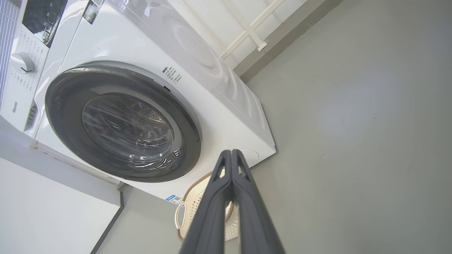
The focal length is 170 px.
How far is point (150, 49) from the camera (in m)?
0.402
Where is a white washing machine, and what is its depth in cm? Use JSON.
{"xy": [124, 94], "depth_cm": 44.9}
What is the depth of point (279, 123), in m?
0.735
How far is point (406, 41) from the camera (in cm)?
51.2
